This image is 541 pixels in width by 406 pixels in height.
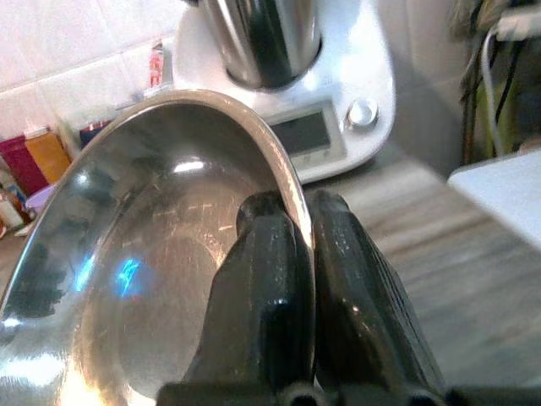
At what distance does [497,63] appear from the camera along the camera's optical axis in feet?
1.691

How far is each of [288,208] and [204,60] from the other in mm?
448

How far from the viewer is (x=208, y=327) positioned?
0.198ft

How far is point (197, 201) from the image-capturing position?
0.160 meters

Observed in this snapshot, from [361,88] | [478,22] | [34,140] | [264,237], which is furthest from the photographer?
[34,140]

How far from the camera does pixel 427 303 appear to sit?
21.8 centimetres

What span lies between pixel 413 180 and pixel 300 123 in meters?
0.145

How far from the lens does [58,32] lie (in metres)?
0.631

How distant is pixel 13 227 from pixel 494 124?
2.793 feet

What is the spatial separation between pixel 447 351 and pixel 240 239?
16.7 cm

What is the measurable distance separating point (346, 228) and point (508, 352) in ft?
0.536

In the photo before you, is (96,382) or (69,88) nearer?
(96,382)

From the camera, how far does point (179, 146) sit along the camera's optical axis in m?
0.158

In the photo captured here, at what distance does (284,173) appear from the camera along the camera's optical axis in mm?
89

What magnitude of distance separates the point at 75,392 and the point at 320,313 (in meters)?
0.151

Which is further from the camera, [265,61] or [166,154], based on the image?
[265,61]

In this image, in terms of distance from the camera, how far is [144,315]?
6.28 inches

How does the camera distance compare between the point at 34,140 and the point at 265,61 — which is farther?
the point at 34,140

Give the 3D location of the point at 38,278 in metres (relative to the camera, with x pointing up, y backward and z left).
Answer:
(-0.040, -0.172, 0.117)

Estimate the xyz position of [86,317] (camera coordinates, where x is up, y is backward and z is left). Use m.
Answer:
(-0.061, -0.175, 0.094)

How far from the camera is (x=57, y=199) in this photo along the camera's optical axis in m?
0.176

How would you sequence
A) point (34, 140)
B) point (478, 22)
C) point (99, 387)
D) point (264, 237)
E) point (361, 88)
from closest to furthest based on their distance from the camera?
point (264, 237)
point (99, 387)
point (361, 88)
point (478, 22)
point (34, 140)

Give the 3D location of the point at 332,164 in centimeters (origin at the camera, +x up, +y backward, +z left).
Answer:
(3.9, -39.6, -7.1)
